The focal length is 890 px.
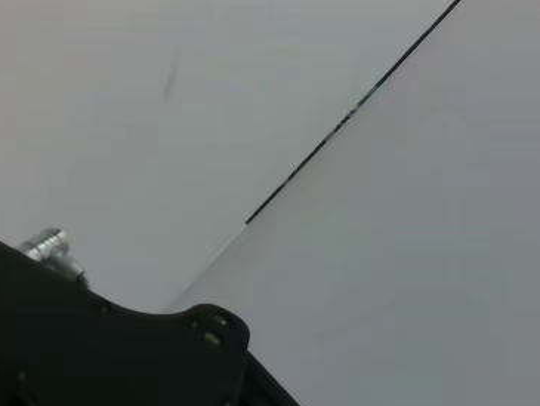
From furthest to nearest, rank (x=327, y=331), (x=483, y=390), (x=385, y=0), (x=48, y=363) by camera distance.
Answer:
(x=385, y=0)
(x=327, y=331)
(x=483, y=390)
(x=48, y=363)

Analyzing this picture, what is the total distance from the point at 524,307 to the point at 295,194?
0.279 metres

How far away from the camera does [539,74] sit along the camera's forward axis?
794 millimetres

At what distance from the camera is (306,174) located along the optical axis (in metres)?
0.878

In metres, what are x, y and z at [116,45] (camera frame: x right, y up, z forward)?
(-0.126, 0.128, 0.754)

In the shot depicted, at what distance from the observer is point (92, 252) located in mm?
788

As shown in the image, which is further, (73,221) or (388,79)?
(388,79)

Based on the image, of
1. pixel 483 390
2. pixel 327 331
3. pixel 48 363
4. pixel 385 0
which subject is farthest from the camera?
pixel 385 0

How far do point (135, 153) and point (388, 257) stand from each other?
0.236m

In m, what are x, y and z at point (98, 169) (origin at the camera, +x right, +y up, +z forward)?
(-0.145, 0.028, 0.773)

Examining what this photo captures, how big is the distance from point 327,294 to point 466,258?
12.3cm

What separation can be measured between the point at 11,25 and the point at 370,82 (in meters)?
0.364

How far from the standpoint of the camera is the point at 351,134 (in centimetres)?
88.3

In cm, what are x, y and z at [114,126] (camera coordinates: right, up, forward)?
(-13.1, 6.4, 77.1)

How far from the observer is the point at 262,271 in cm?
81.7

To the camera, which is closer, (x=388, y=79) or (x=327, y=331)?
(x=327, y=331)

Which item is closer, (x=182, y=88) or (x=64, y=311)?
(x=64, y=311)

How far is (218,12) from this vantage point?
31.45 inches

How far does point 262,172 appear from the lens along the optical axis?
864 millimetres

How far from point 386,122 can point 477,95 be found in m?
0.092

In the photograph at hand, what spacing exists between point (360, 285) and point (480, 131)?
178 millimetres

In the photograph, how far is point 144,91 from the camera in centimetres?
77.8

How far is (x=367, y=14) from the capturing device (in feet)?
2.915
